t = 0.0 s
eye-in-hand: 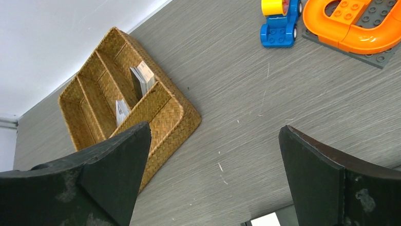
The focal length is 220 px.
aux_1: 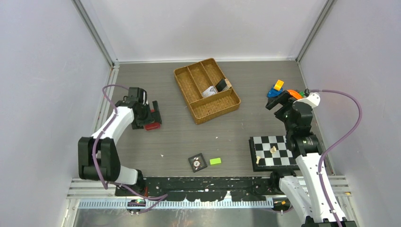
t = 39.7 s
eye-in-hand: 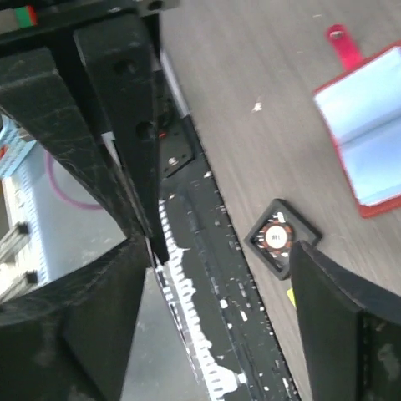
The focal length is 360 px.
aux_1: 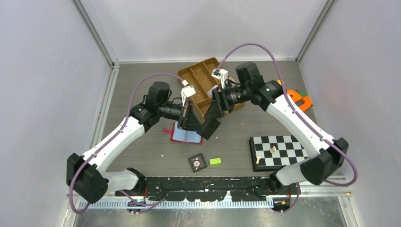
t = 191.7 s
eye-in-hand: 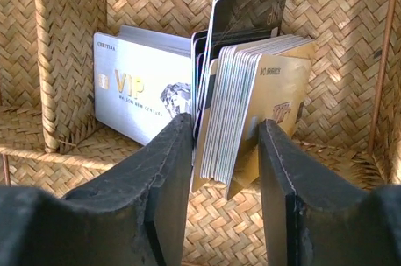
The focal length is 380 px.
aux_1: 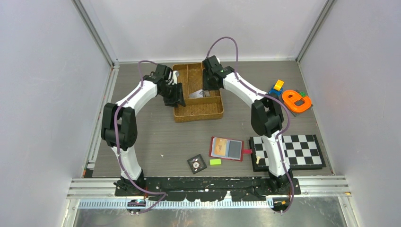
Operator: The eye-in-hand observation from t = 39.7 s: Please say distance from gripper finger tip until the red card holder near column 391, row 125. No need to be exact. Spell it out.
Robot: Two hundred eighty-nine millimetres
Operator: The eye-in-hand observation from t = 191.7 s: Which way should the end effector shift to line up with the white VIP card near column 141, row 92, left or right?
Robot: Left
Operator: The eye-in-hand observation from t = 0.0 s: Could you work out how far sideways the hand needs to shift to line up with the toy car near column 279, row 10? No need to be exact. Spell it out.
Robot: Ninety-five millimetres to the right
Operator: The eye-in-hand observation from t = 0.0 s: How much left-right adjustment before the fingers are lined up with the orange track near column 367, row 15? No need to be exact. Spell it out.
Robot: Two hundred seventeen millimetres to the right
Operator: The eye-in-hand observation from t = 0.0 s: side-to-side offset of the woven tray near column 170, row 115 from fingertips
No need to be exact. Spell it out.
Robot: Ninety-nine millimetres to the left
